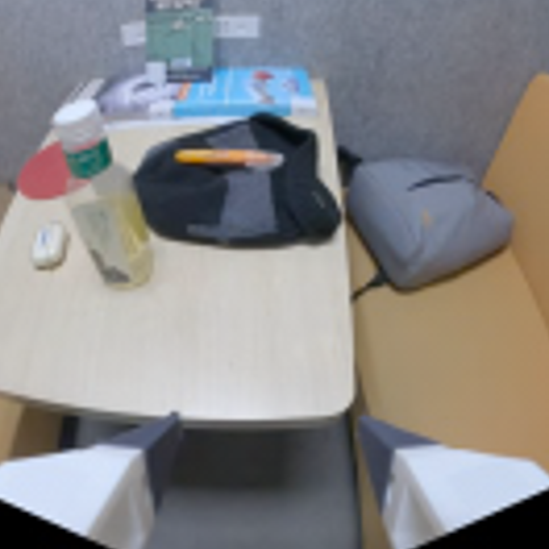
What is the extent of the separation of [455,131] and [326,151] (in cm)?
52.3

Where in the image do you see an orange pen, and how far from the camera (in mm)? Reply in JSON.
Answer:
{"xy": [226, 160], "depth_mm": 453}

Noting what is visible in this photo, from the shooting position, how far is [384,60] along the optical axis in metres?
0.677

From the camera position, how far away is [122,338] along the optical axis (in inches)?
13.27

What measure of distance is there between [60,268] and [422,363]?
0.614 metres

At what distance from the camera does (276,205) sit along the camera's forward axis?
1.384ft

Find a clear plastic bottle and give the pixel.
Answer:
[101, 197]

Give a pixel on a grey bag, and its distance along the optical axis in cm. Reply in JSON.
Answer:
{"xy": [422, 218], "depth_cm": 66.0}

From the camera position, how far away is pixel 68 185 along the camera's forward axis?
27.5cm

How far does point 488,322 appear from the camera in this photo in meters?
0.687

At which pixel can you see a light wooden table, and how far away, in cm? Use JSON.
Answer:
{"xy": [193, 334], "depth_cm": 34.6}

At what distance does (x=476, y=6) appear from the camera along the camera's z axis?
539 mm

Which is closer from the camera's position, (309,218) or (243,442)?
(309,218)

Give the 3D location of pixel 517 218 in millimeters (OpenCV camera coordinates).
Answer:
(642, -136, 791)

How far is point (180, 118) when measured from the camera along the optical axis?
23.03 inches

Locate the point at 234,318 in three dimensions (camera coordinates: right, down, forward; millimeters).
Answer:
(-39, 44, 360)

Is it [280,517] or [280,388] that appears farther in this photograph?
[280,517]

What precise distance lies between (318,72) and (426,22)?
0.281 meters

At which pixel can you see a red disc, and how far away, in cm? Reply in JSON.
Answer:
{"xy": [43, 172], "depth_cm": 49.4}

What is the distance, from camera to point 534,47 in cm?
59.1

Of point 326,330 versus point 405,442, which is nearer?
point 405,442

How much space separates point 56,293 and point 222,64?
587 millimetres
